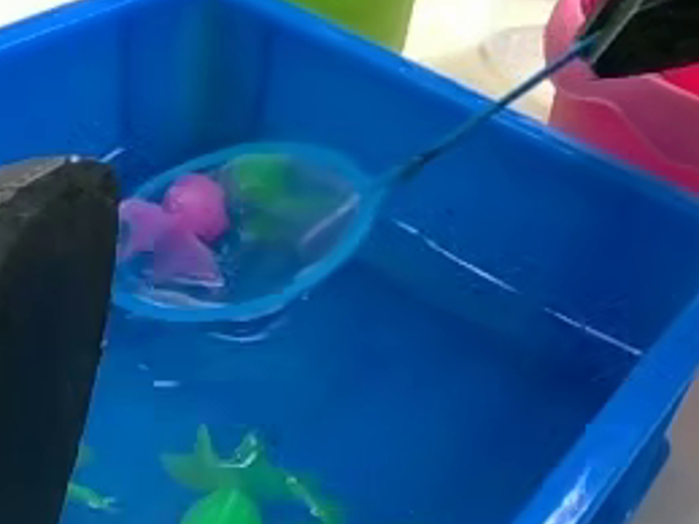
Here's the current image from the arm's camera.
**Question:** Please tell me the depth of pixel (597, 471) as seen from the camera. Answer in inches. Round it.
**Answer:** 7 in

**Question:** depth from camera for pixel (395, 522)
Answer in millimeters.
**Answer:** 241 mm

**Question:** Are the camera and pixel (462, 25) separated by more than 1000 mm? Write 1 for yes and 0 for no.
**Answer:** 0

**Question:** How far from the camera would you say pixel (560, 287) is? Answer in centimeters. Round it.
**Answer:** 28 cm

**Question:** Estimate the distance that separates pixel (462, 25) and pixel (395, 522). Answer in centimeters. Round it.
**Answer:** 31 cm

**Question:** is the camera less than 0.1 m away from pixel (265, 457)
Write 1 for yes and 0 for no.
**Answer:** 0

